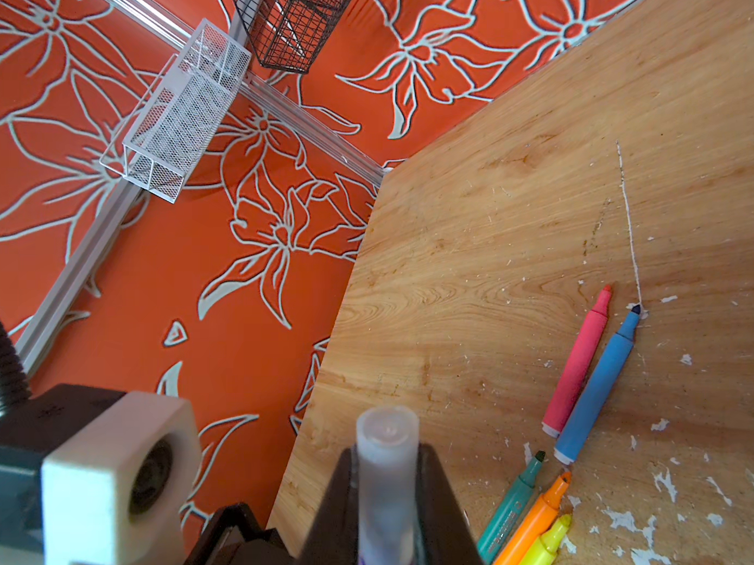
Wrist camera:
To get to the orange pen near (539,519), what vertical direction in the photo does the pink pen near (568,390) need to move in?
down
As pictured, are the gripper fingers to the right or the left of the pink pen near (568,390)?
left
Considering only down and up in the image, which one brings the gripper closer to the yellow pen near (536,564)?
down
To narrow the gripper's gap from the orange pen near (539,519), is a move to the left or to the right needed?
right
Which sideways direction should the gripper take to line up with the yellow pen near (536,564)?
right
